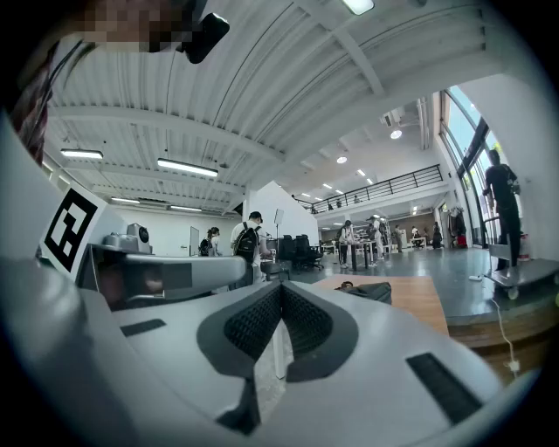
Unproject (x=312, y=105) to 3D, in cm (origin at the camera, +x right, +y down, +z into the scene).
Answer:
(40.6, -155.0, 144.6)

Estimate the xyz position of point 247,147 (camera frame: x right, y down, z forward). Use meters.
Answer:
(-0.586, -1.208, 2.024)

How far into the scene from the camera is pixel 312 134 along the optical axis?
6.323 ft

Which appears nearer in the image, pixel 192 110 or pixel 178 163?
pixel 192 110

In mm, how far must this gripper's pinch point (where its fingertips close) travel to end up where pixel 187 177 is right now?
4037

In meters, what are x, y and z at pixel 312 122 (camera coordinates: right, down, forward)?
(0.461, -1.488, 1.750)

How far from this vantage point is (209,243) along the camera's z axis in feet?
8.328

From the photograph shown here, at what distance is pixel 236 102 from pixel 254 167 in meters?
1.612

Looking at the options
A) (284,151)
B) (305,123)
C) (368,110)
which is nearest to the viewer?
(368,110)

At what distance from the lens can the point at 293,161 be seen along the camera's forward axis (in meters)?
2.366

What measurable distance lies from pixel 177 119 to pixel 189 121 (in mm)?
179

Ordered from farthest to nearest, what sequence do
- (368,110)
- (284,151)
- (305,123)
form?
(284,151) → (305,123) → (368,110)

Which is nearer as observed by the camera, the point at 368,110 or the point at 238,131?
the point at 368,110

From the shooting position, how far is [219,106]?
1369 millimetres

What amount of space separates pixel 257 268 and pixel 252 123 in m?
2.233

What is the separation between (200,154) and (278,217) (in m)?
2.366

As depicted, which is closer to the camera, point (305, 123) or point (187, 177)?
point (305, 123)

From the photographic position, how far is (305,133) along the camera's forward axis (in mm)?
1970

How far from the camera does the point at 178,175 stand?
288.5 centimetres

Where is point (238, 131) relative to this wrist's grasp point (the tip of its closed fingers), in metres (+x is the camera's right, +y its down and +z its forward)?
(-0.715, -1.474, 1.748)

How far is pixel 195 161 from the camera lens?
8.058 feet

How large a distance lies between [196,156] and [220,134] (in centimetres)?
103.2

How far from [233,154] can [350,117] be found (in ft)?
7.105

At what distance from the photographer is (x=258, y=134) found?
77.65 inches

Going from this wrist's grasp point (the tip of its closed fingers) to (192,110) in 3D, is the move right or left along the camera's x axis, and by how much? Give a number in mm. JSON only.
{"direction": "left", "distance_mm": 1255}

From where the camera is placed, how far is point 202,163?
2.574m
